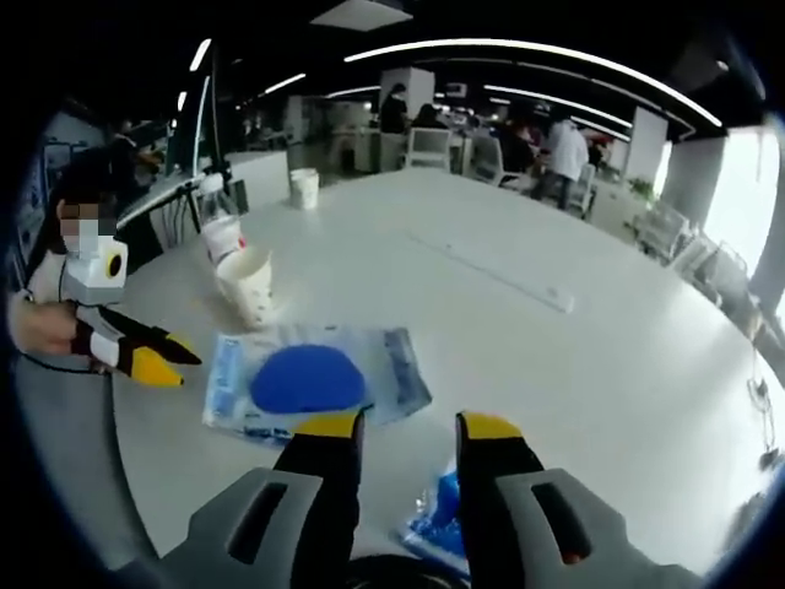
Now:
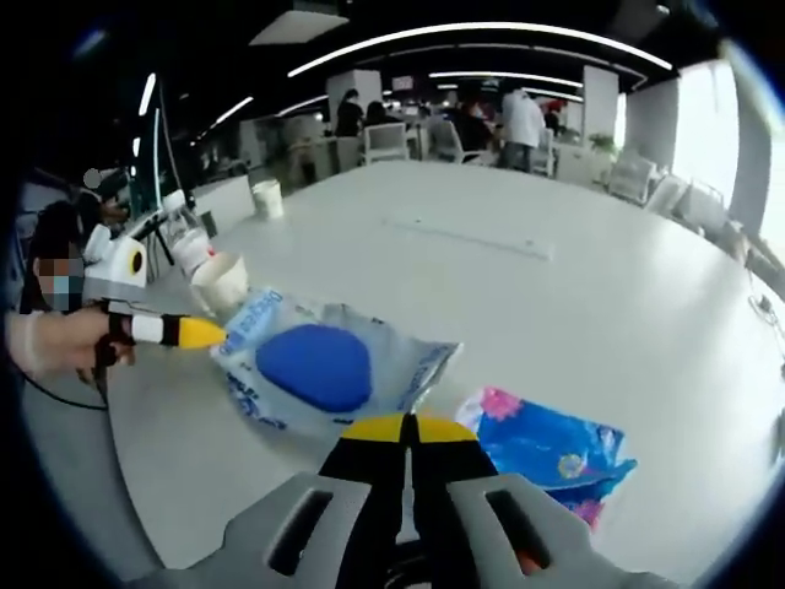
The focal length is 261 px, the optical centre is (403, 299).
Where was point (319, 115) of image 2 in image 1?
[368, 105]
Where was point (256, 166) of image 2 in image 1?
[297, 142]
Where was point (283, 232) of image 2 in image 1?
[314, 226]
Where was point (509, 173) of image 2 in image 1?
[544, 207]
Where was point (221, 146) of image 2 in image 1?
[266, 115]
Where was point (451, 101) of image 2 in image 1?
[501, 116]
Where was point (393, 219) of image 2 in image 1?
[424, 237]
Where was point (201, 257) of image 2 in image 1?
[231, 245]
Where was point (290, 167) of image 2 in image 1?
[330, 151]
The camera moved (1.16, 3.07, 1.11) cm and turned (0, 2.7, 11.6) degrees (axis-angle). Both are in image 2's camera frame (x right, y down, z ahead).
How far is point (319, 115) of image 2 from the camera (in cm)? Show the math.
Same point in image 1: (368, 105)
Lens distortion: too large to triangulate
Depth ~ 378.8 cm
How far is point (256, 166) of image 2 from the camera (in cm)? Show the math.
Same point in image 1: (297, 142)
Lens distortion: too large to triangulate
Depth ~ 373.3 cm
